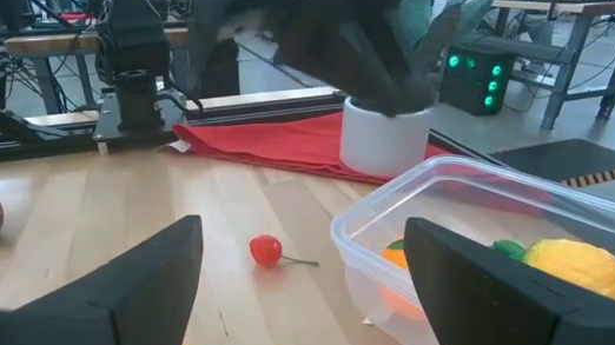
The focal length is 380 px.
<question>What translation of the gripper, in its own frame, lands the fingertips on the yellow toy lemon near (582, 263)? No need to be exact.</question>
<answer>19 centimetres to the right, 8 centimetres down and 11 centimetres forward, relative to the hand.</answer>
